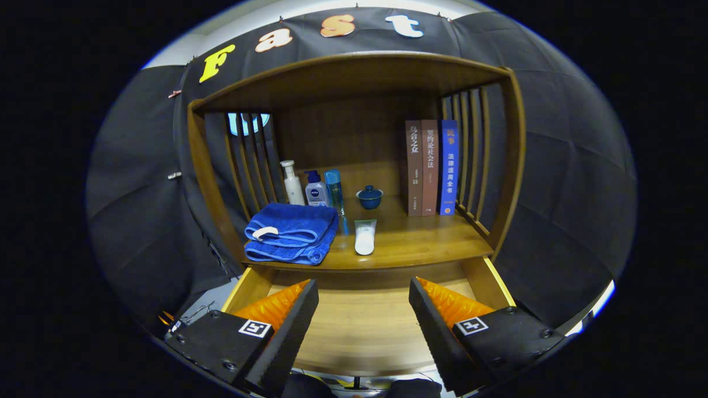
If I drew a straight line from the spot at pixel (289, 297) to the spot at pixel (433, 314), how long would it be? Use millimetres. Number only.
88
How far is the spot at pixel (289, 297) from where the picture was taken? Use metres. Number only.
0.102
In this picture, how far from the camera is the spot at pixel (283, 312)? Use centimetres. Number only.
8.4
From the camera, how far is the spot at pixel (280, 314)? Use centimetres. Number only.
8.1
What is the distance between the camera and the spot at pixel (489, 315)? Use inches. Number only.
2.1
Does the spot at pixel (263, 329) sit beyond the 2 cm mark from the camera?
Yes.
